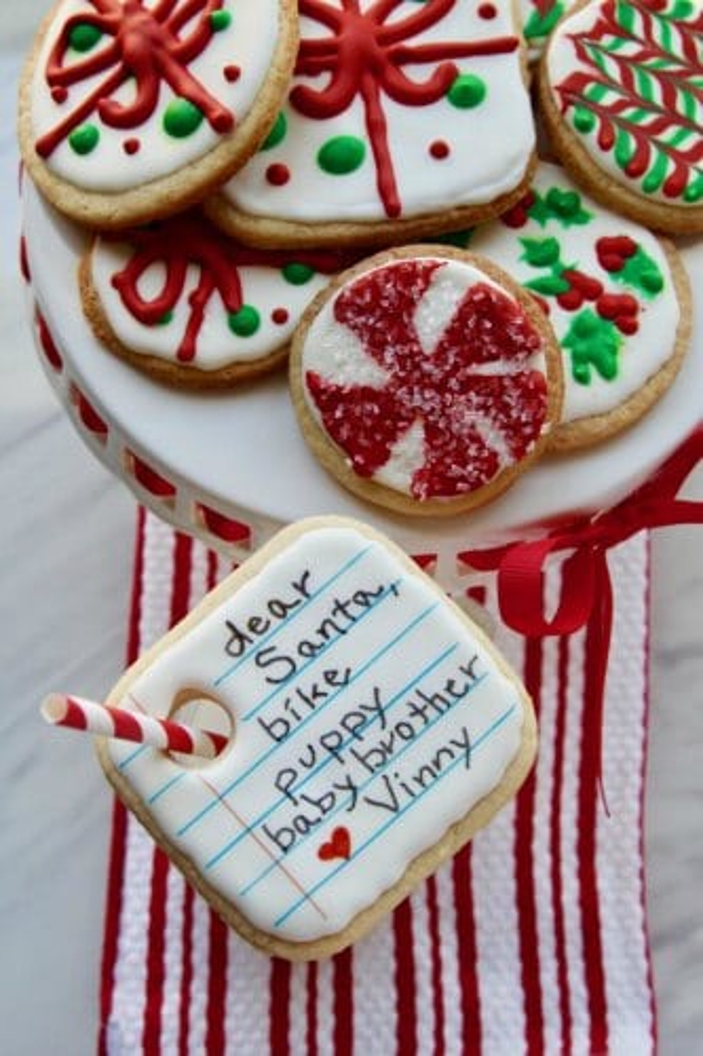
In this image, the depth of the red and white striped towel located at (459, 926) is roughly 67.3 centimeters.
The distance from the camera to the red and white striped paper straw located at (131, 725) is 49.5 centimeters.
The range from the camera to the peppermint swirl cookie located at (425, 379) is 55.6 centimeters.
From the lens, the decorated christmas cookie located at (324, 738) is about 51.3 centimeters away.
